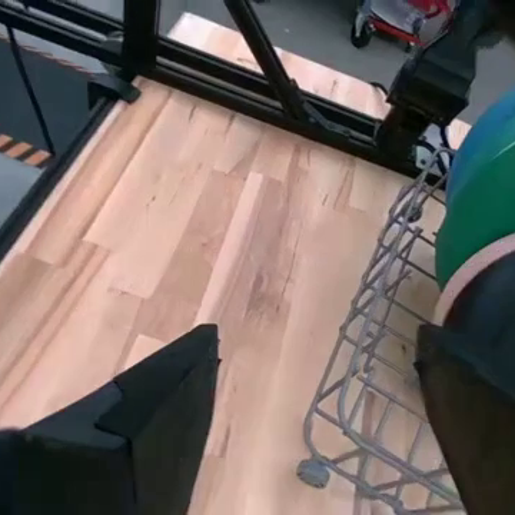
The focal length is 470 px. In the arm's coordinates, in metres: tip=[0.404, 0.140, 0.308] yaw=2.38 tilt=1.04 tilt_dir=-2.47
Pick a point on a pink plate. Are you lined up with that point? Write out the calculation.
Pink plate: at (489, 255)
Where the gripper would land if lowered vertically: below the image
Error right in the image: about 0.218 m
Error up in the image: about 0.194 m
Image right, in the arm's axes = (cos(yaw), sin(yaw)) = (cos(2.38), sin(2.38)) = (-0.724, 0.690)
Image up, in the arm's axes = (-sin(yaw), cos(yaw)) = (-0.690, -0.724)
Move = error right * image right + error up * image up = 0.218 * (-0.724, 0.690) + 0.194 * (-0.690, -0.724) = (-0.292, 0.010) m
Goal = tip + move = (0.404, 0.140) + (-0.292, 0.010) = (0.112, 0.150) m
Distance to move = sqrt((-0.292)^2 + 0.010^2) = 0.292 m
Lined up (within 0.02 m)? 0.292 >= 0.02, so no
